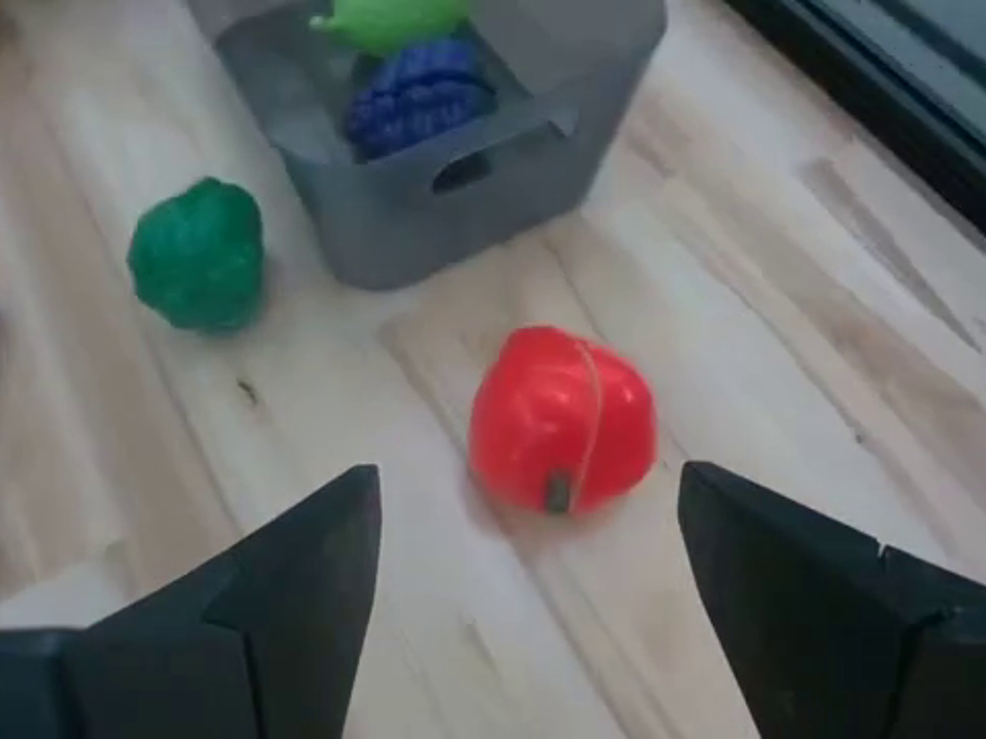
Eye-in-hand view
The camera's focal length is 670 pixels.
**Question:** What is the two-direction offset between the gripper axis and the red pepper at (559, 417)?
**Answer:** Right: 0.6 in, down: 1.0 in.

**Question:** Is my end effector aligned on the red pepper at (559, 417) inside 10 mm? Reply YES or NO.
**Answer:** NO.

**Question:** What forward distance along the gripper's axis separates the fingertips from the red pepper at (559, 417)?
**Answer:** About 3.2 in.

